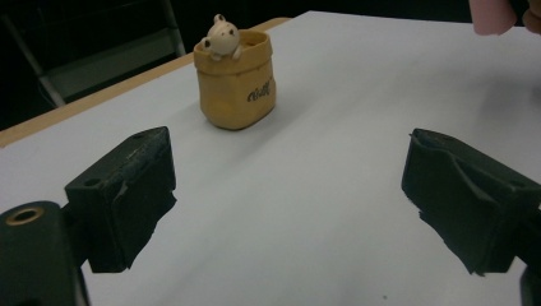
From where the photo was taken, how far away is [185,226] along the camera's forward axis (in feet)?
0.656

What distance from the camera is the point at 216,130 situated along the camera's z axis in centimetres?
29.3

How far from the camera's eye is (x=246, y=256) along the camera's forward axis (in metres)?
0.177

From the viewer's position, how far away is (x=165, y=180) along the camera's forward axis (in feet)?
0.301

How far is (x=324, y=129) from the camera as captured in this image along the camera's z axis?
275mm

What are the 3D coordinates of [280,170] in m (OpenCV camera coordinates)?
(0.008, 0.014, 0.236)

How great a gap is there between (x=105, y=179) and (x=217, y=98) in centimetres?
20.9

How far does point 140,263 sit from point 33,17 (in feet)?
5.439

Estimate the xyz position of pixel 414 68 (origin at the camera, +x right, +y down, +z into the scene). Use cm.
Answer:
(18.7, -11.1, 35.9)

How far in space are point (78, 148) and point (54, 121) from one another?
133 mm

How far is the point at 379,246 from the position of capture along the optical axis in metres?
0.173

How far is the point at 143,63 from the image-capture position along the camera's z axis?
1.695 metres

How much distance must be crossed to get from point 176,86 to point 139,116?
0.267 feet

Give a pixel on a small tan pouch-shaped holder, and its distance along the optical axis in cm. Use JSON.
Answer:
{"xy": [236, 79], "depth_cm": 25.5}

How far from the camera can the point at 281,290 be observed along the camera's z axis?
0.158 m

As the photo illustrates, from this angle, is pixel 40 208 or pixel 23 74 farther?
pixel 23 74

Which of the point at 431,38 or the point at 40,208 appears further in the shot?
the point at 431,38

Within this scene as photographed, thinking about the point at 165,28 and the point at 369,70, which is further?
the point at 165,28
